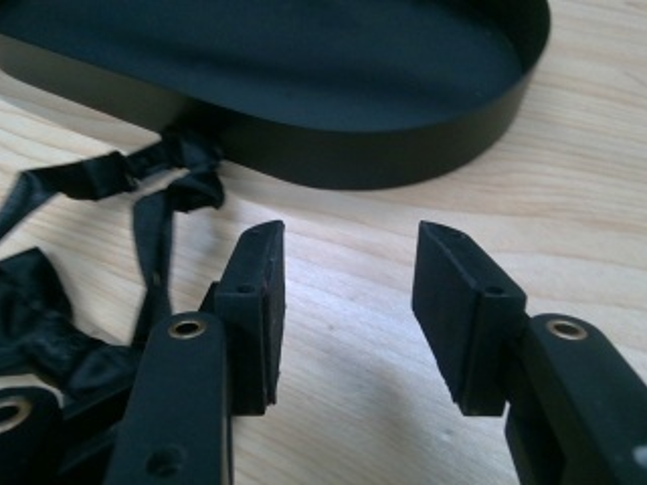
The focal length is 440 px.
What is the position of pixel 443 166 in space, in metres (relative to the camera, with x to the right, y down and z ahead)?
(0.044, -0.028, 0.163)

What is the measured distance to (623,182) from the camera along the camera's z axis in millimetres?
166

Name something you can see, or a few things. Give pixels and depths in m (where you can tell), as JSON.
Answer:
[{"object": "oval tray", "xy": [312, 152], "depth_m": 0.151}, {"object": "bow tie", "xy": [9, 312]}]

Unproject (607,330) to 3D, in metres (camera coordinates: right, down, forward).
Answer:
(0.087, 0.027, 0.136)

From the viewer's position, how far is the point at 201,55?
0.702ft

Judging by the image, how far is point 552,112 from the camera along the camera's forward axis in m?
0.188

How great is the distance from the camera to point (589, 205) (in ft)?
0.529

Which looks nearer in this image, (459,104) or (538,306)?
(538,306)

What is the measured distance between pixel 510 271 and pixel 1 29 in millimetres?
284

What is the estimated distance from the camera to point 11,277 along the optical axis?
0.427ft

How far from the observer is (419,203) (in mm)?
164

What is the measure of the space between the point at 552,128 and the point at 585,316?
0.277 ft

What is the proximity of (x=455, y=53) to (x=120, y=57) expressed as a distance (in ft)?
0.538

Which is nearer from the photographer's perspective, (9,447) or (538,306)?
(9,447)

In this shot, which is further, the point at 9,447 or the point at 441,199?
the point at 441,199

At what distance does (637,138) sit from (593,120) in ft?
0.059

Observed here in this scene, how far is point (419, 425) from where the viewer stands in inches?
4.80

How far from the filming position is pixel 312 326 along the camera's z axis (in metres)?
0.138
